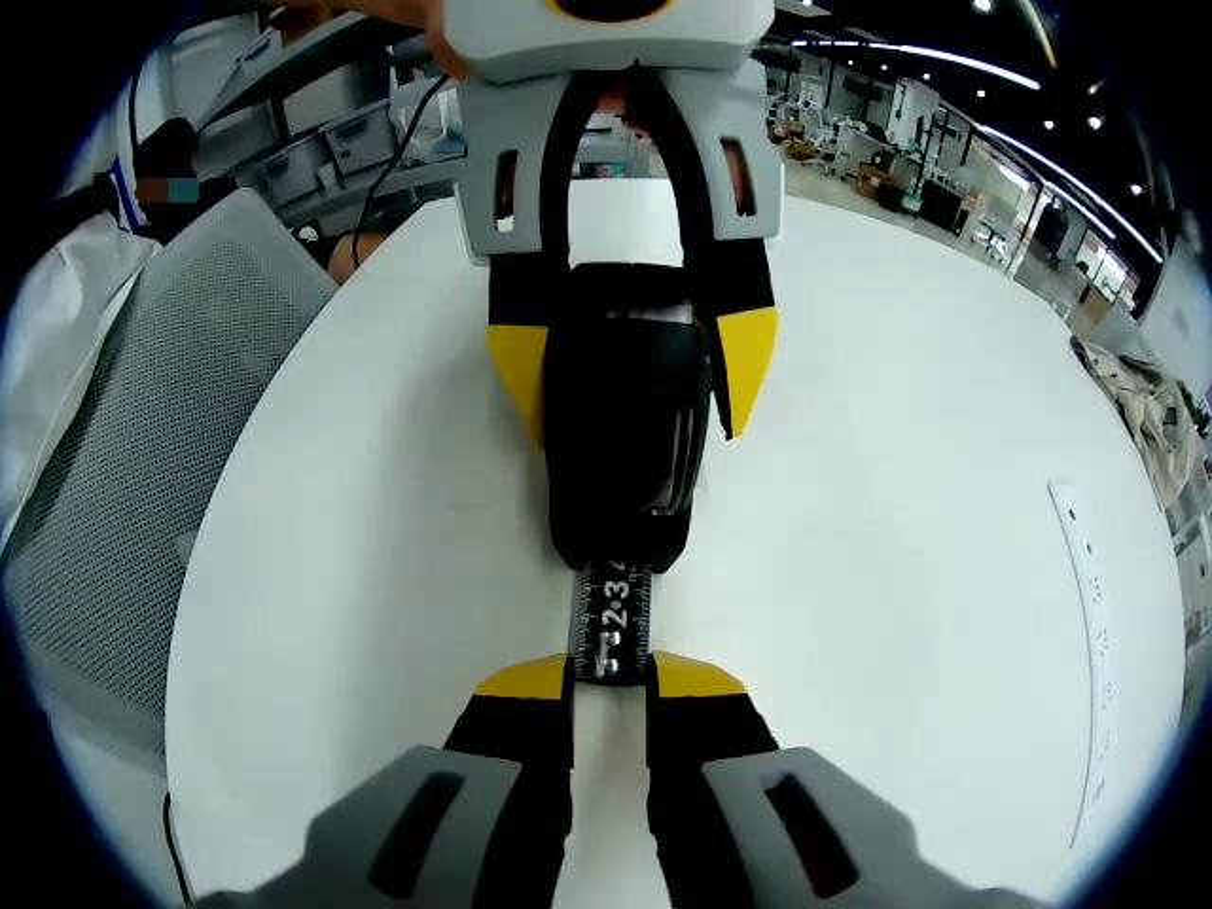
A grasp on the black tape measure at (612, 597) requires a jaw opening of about 23 mm.
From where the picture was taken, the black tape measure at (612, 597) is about 123 mm away.
